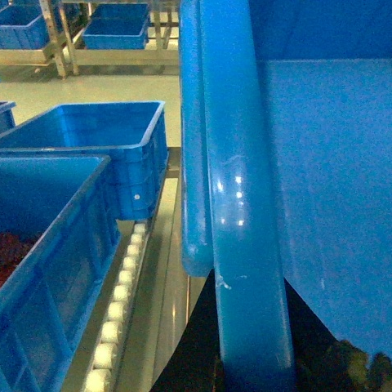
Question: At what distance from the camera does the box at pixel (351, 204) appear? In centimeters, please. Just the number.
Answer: 24.4

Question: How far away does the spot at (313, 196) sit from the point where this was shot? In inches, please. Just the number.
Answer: 9.7

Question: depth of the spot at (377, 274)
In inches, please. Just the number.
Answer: 8.7

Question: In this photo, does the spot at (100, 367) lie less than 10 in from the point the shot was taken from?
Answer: No.

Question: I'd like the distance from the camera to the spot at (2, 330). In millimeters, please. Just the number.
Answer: 276

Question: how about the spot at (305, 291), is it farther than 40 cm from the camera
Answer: No.

